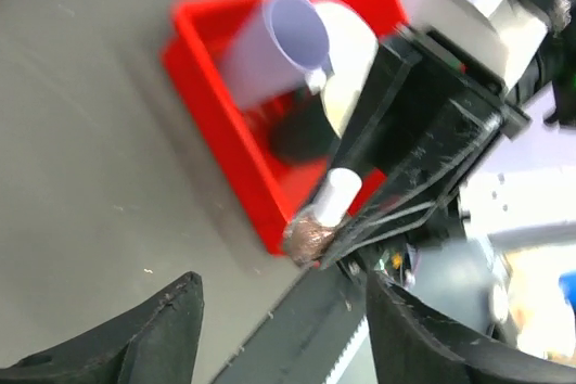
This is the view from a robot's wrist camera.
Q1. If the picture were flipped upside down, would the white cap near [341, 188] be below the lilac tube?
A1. No

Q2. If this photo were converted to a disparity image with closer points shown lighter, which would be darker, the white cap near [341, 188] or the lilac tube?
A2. The lilac tube

